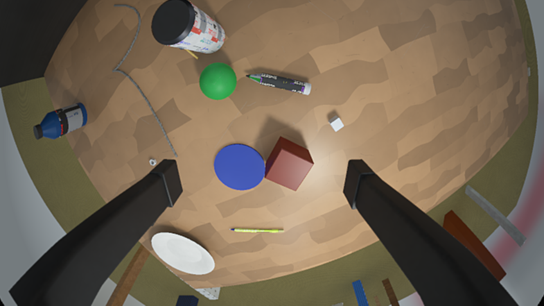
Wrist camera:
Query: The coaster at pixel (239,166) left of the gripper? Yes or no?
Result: yes
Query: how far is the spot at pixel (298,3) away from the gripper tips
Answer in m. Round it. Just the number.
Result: 0.28
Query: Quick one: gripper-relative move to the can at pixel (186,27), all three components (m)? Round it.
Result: left: 0.08, up: 0.11 and forward: 0.08
